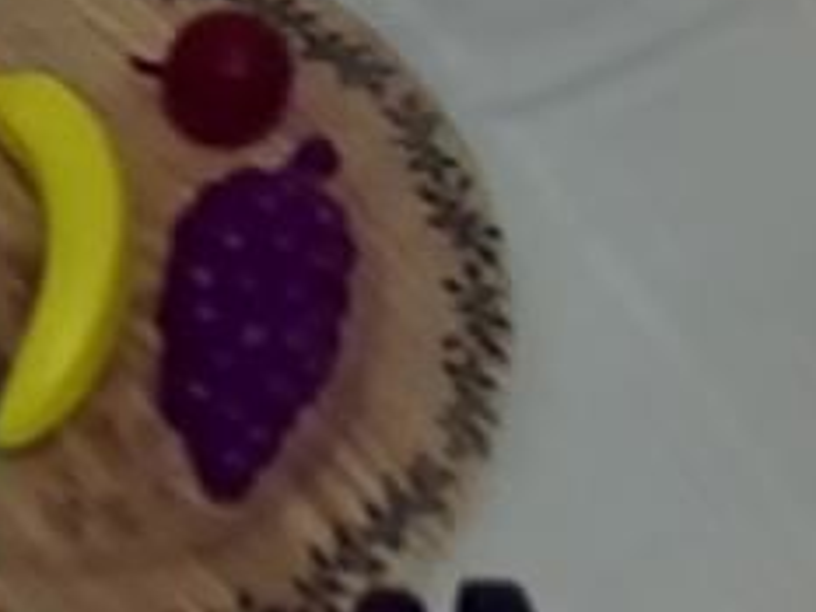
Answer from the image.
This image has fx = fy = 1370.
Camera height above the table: 437 millimeters
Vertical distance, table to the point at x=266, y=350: 41 millimeters
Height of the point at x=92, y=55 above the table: 0 millimeters
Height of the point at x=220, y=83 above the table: 34 millimeters
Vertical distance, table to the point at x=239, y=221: 49 millimeters
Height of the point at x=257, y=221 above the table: 50 millimeters
